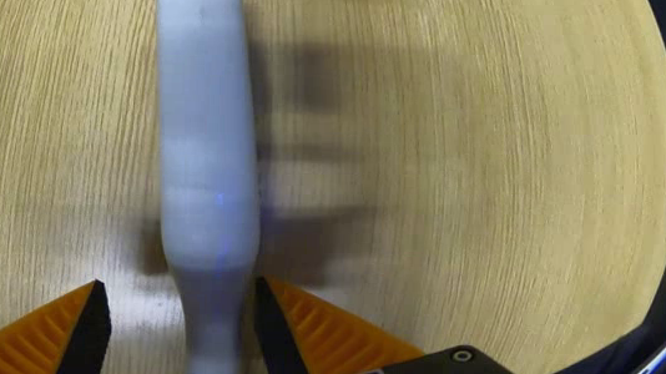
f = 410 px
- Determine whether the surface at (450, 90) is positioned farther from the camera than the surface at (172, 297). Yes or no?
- yes
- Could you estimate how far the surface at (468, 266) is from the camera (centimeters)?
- 18.6 cm, roughly.
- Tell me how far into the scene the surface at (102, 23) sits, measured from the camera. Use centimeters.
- Around 14.5 cm.
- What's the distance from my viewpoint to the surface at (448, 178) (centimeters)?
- 18.3 cm or so.
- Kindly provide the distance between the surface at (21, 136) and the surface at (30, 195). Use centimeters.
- Just about 3.2 cm.
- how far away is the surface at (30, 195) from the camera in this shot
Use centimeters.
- Somewhere near 13.7 cm.
